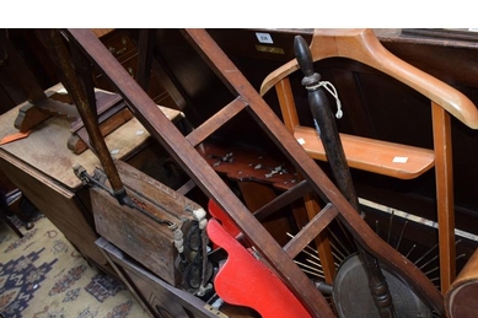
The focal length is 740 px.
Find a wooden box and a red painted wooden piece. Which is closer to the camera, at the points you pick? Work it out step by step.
Wooden box: pixel (150, 224), depth: about 164.5 cm
Red painted wooden piece: pixel (285, 312), depth: about 147.8 cm
Comparison: 147.8 < 164.5
Answer: red painted wooden piece
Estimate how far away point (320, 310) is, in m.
1.389
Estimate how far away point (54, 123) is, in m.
2.208
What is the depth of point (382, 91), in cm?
153.3
